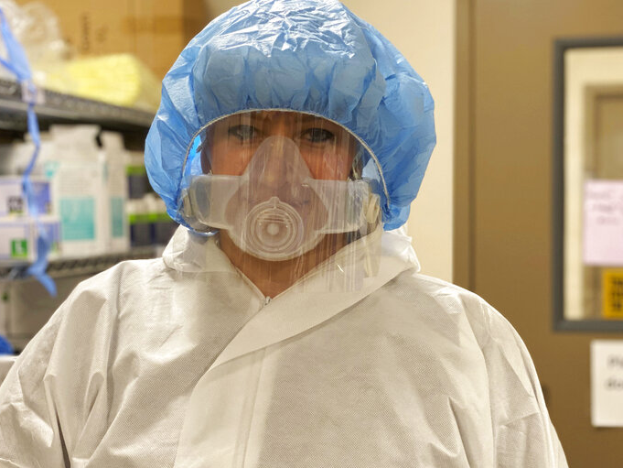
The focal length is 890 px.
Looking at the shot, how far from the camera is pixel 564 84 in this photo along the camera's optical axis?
7.62 ft

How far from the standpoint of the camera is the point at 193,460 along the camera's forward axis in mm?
863

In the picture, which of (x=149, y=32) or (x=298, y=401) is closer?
(x=298, y=401)

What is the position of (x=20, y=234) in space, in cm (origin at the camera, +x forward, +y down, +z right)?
(196, 0, -64)

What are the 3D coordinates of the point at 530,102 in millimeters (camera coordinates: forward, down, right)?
(2320, -342, 567)

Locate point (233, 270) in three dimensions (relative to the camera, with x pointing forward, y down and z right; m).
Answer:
(0.96, 0.04, -0.08)

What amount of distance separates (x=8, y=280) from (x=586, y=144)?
148 cm

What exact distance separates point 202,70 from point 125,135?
1810 mm

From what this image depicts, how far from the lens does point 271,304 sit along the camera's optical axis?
93cm

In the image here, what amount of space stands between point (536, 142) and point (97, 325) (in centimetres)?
163

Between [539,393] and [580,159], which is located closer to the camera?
[539,393]

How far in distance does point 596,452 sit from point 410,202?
1517mm

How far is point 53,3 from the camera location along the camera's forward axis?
2.36 metres

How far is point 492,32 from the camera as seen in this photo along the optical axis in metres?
2.35

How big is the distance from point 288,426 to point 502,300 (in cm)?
155

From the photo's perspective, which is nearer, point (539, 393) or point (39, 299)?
point (539, 393)

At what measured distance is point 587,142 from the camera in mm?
2316

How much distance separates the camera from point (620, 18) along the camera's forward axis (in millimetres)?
2292

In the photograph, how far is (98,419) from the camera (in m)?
0.89

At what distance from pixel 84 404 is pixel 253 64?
39 centimetres

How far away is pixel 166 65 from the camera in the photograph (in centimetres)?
240
